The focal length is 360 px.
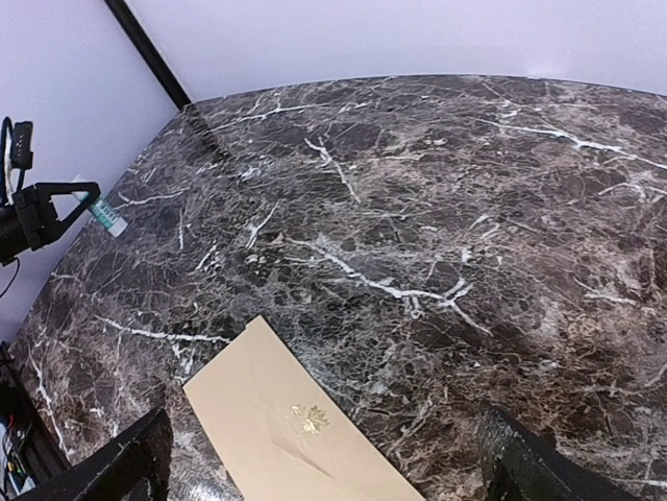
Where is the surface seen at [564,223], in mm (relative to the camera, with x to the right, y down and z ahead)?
(222, -25, 278)

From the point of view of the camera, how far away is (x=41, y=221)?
0.289 metres

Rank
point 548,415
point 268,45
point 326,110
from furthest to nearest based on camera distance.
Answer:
point 268,45 → point 326,110 → point 548,415

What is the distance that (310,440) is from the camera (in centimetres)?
24.8

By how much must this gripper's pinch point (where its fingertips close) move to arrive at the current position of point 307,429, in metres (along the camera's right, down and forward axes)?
(-0.013, 0.086, 0.160)

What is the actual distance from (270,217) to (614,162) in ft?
1.322

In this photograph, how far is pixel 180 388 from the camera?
32.0 cm

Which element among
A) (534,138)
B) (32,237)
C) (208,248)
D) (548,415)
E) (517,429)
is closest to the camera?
(517,429)

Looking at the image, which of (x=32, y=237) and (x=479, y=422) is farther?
(x=32, y=237)

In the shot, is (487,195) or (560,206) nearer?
(560,206)

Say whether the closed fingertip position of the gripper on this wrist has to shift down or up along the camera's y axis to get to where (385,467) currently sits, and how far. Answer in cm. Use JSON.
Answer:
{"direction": "down", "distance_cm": 10.0}

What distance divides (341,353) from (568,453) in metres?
0.196

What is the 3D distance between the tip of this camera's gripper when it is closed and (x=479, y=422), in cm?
17.9

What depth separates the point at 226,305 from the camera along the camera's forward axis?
36.3 cm

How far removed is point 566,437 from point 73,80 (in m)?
0.955

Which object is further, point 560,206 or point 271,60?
point 271,60

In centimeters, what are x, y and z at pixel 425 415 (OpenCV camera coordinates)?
(7.4, 11.9, 23.4)

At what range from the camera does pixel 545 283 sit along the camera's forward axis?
255mm

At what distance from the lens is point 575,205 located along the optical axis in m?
0.283

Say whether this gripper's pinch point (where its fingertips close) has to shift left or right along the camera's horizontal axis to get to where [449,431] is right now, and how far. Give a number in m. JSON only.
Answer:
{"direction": "right", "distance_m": 0.089}

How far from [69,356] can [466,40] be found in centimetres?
74.9

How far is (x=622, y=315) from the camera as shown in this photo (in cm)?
21.2

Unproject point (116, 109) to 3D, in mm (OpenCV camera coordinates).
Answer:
(-483, -330, 691)

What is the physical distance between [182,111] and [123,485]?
2.852 ft

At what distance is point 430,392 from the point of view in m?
0.243

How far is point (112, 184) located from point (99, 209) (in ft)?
1.463

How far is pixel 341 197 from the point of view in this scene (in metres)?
0.397
